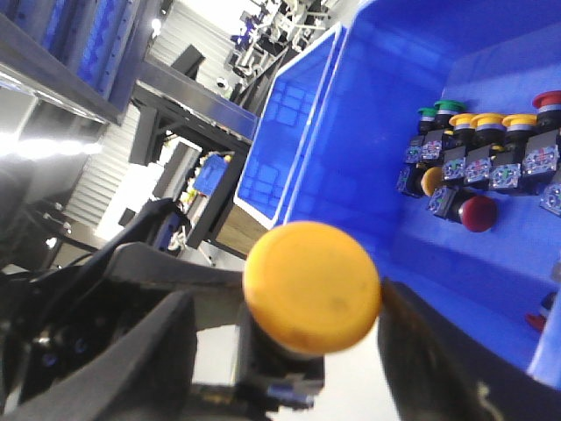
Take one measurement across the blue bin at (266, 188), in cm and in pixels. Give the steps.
Actual size ~ 33.1 cm
Edge pixels: (255, 218), (315, 42)
Size in the image = sqrt((315 - 255)**2 + (218 - 42)**2) = 186 px
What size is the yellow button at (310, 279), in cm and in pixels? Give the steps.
Actual size ~ 3.6 cm
Edge pixels: (298, 221), (325, 353)
Size in the image = sqrt((325 - 298)**2 + (353 - 221)**2) = 135 px
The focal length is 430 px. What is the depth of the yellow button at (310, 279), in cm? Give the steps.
Depth = focal length * actual size / size in the image = 430 * 3.6 / 135 = 11.5 cm
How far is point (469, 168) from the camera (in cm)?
46.2
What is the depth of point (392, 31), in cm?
58.1
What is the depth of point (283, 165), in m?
1.047
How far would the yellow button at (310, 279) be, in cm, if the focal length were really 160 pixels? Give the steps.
Depth = focal length * actual size / size in the image = 160 * 3.6 / 135 = 4.3 cm
